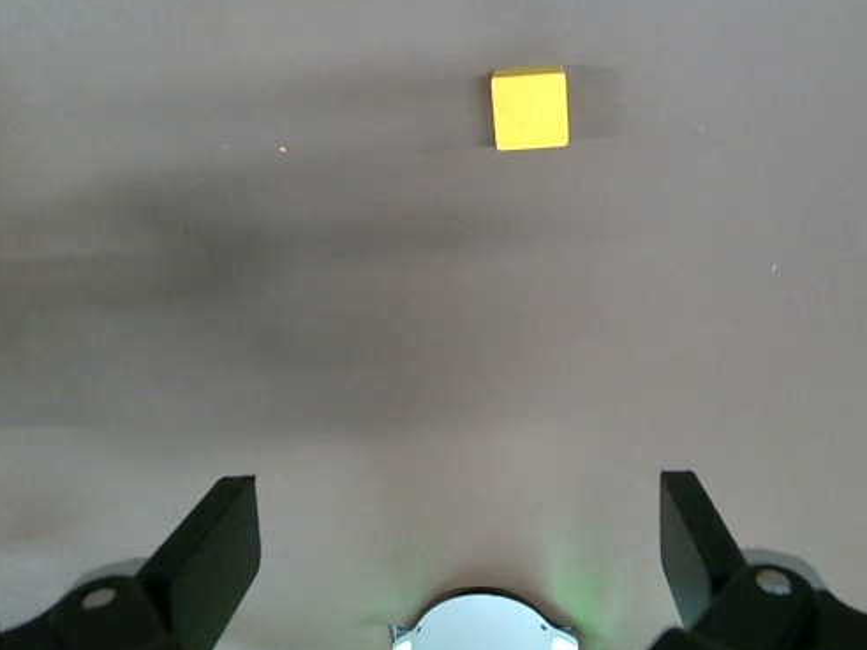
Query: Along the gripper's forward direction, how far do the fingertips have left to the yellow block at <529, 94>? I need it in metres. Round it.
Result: 0.31 m
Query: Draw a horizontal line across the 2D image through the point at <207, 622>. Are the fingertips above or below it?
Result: above
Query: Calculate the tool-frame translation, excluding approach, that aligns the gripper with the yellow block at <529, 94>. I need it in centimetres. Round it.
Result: right 3 cm / up 12 cm
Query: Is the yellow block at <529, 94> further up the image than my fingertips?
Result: yes
